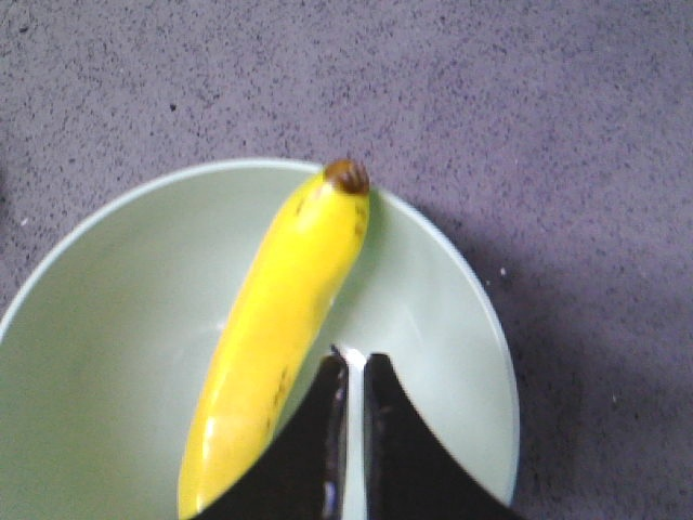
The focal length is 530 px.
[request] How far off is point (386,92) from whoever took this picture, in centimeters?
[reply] It's roughly 33.7 cm from the lens.
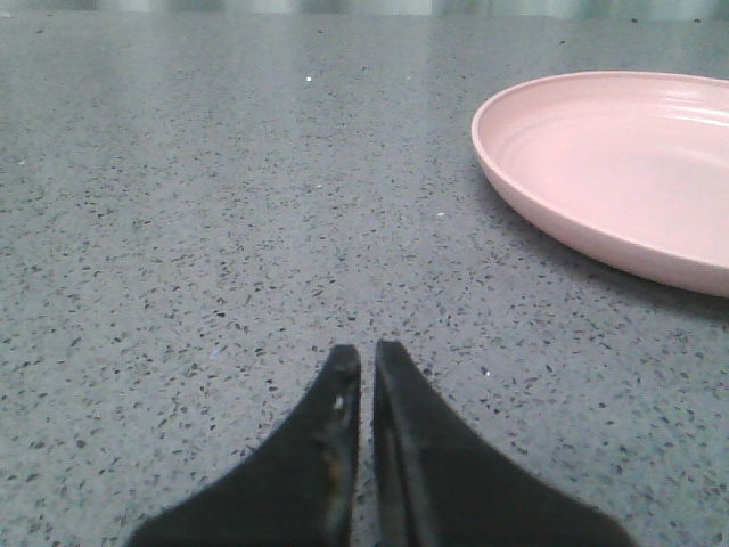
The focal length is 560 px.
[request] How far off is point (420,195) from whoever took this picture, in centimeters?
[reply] It's roughly 27.0 cm from the lens.
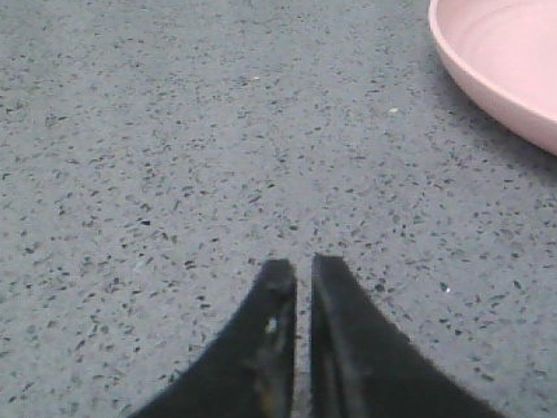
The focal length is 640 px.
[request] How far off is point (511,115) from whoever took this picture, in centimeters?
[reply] It's roughly 21.2 cm from the lens.
